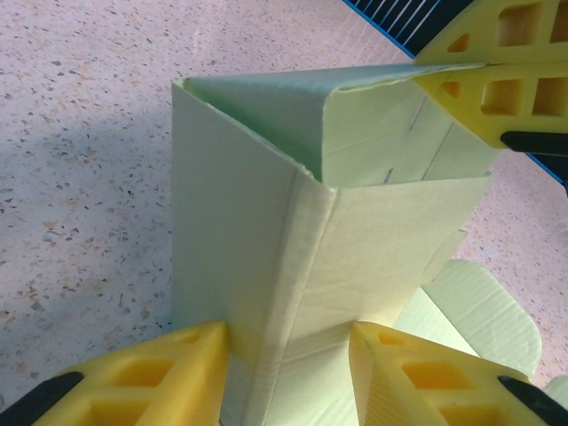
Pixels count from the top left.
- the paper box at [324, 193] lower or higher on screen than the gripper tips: higher
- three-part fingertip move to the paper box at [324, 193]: right 1 cm / up 5 cm / back 1 cm
